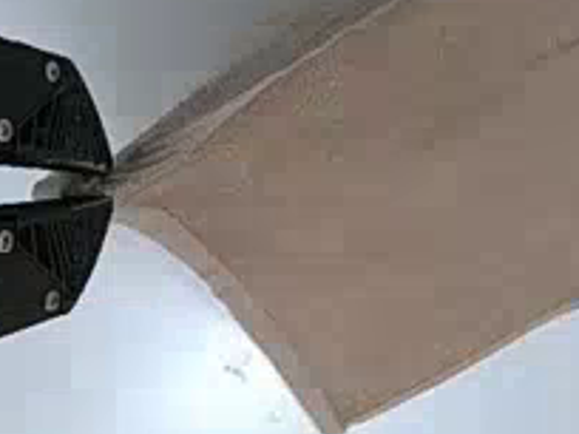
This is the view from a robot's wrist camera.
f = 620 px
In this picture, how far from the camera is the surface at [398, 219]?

347 mm

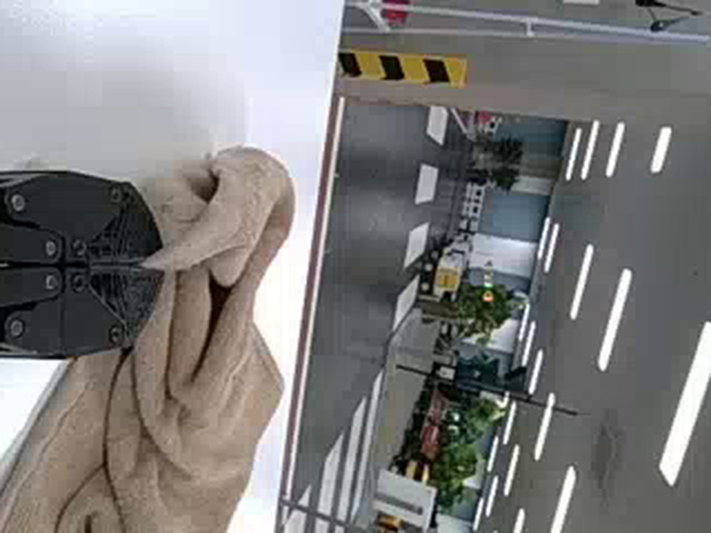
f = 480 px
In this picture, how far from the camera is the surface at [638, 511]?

4211 mm

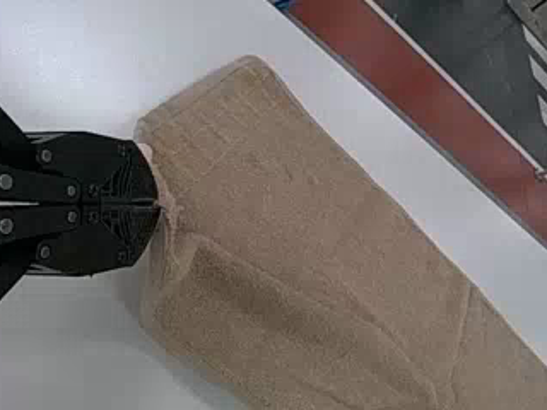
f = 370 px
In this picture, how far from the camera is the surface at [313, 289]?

341 mm

